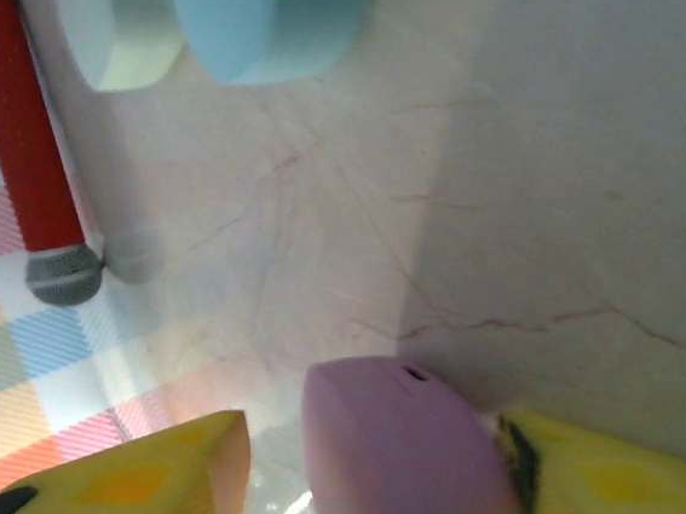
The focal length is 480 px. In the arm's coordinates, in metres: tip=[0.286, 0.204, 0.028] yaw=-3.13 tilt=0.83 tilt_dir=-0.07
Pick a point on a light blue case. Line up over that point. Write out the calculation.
Light blue case: at (263, 24)
Going straight down, the gripper lands at: (373, 436)
Offset right in the picture ≈ -0.019 m
Offset up in the picture ≈ 0.073 m
Picture right, in the arm's axes = (cos(yaw), sin(yaw)) = (cos(-3.13), sin(-3.13)) = (-1.000, -0.012)
Picture up, in the arm's axes = (-sin(yaw), cos(yaw)) = (0.012, -1.000)
Move = offset right · picture right + offset up · picture up = -0.019 · (-1.000, -0.012) + 0.073 · (0.012, -1.000) = (0.020, -0.073) m
New position = tip + move = (0.286, 0.204) + (0.020, -0.073) = (0.306, 0.131) m
Length of the move = √(0.020² + (-0.073)²) = 0.076 m
Lined up before moving (within 0.02 m)? 0.076 ≥ 0.02, so no
